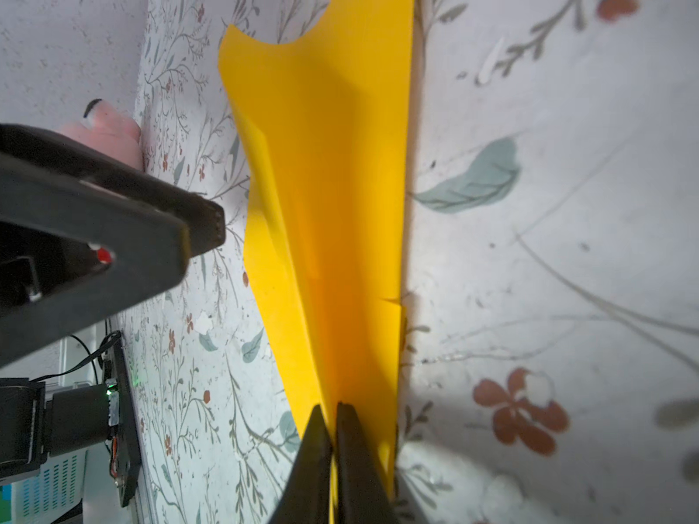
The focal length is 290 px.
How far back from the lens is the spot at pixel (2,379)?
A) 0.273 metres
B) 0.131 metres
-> A
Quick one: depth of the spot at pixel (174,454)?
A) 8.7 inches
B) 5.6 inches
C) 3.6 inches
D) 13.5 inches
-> A
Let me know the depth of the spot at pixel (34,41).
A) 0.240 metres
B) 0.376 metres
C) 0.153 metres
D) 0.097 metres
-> B
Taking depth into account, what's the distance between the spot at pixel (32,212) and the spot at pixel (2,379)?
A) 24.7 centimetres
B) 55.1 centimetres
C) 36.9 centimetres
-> C
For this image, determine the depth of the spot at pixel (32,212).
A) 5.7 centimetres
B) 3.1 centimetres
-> A
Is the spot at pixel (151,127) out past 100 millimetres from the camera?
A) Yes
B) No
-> A
